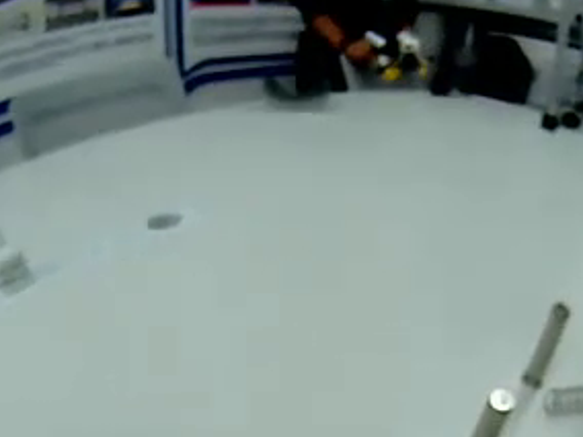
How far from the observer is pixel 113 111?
0.976 meters

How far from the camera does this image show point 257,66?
2407mm

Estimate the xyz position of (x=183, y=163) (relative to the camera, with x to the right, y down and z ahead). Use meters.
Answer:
(-0.163, -0.090, 0.656)

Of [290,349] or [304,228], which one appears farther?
[304,228]

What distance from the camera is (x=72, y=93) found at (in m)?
0.902

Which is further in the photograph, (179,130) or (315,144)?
(179,130)

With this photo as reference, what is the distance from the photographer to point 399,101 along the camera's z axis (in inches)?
49.54

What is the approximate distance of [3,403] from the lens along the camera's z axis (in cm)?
21.9

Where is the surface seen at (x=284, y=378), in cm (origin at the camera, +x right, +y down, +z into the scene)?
(-0.5, 9.3, 24.2)

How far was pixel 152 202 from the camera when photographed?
50.7cm

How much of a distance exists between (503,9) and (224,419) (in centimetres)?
255.9

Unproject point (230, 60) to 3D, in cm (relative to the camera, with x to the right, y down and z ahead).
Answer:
(-33.1, -88.5, 228.7)

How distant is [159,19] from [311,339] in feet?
6.861

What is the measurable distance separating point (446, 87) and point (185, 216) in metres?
1.353

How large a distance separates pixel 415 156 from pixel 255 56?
6.319 feet

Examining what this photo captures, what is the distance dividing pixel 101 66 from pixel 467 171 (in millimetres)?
1794

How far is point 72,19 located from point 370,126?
5.117ft

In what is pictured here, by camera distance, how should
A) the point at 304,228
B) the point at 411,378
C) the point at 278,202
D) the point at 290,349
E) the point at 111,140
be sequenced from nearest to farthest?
1. the point at 411,378
2. the point at 290,349
3. the point at 304,228
4. the point at 278,202
5. the point at 111,140

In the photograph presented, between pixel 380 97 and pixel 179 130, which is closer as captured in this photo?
pixel 179 130

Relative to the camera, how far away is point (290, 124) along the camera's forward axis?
89.2 centimetres

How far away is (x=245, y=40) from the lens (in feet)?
7.530

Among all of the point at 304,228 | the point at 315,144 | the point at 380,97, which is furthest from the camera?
the point at 380,97

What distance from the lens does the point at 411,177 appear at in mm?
583
